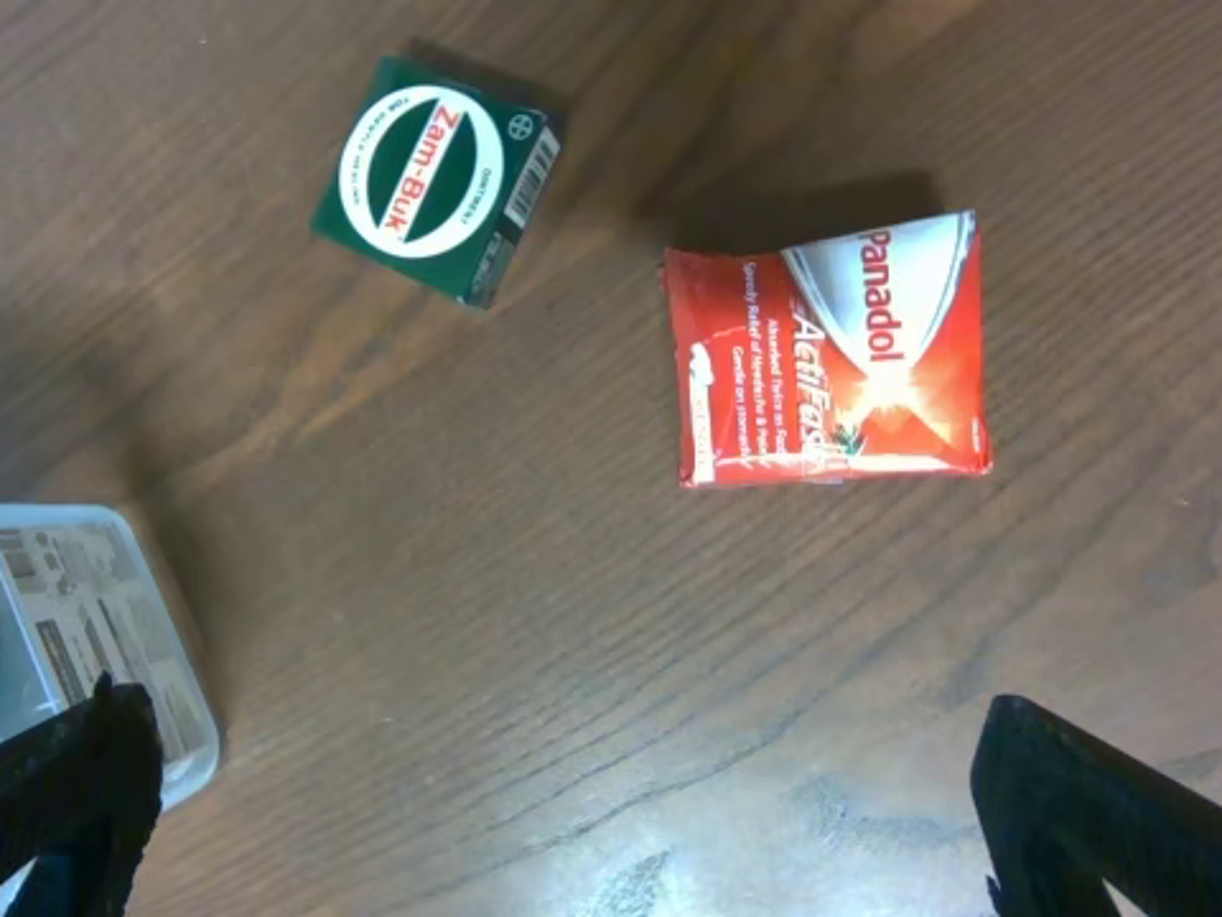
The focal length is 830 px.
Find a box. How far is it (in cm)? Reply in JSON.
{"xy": [451, 151], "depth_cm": 26.0}
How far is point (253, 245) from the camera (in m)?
0.305
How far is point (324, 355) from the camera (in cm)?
29.6
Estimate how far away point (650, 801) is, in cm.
26.4
